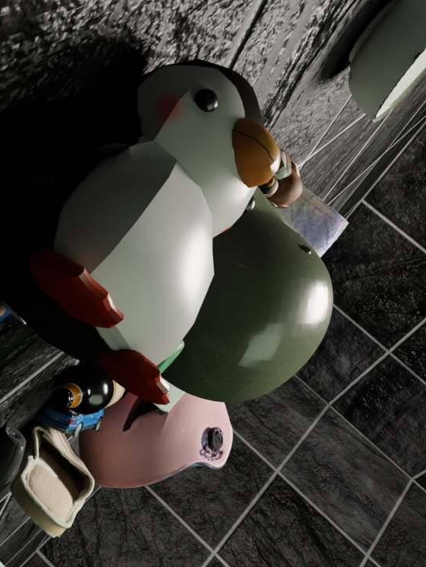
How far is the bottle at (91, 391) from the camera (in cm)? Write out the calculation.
Endpoints: (53, 390), (125, 390)
Physical span ≈ 8.6 cm
Span in the image = 125 - 53 = 72 px
Focal length ≈ 720 px
Distance from the camera = focal length × physical span / span in the image = 720 × 8.6 / 72 = 86.0 cm
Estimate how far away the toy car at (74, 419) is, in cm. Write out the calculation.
Endpoints: (39, 418), (100, 422)
Physical span ≈ 7.9 cm
Span in the image = √((100 - 39)² + (422 - 418)²) = 61 px
Distance from the camera = focal length × physical span / span in the image = 720 × 7.9 / 61 = 93.2 cm
